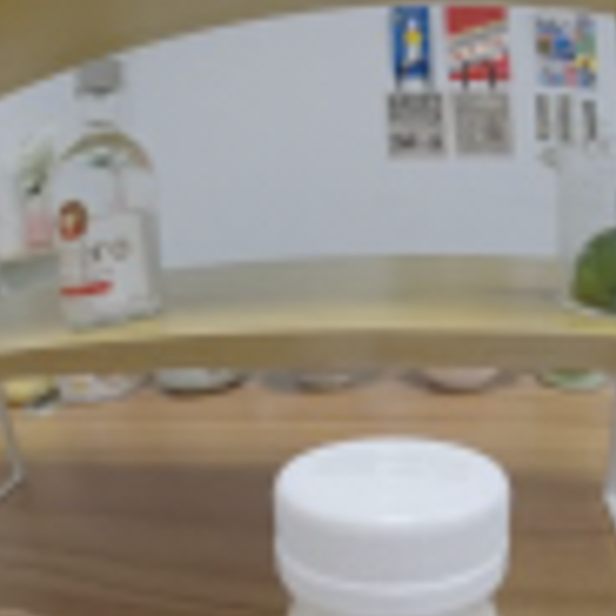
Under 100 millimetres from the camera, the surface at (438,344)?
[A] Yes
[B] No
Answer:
[B]
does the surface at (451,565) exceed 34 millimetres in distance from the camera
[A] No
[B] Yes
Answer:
[B]
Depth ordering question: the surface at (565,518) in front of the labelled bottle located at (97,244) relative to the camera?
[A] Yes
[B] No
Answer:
[B]
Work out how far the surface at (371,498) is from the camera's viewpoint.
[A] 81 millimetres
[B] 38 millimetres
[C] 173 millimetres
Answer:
[A]
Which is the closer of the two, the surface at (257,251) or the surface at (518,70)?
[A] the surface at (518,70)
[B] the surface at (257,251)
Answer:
[A]
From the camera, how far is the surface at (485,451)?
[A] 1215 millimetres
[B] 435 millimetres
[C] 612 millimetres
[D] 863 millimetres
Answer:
[B]
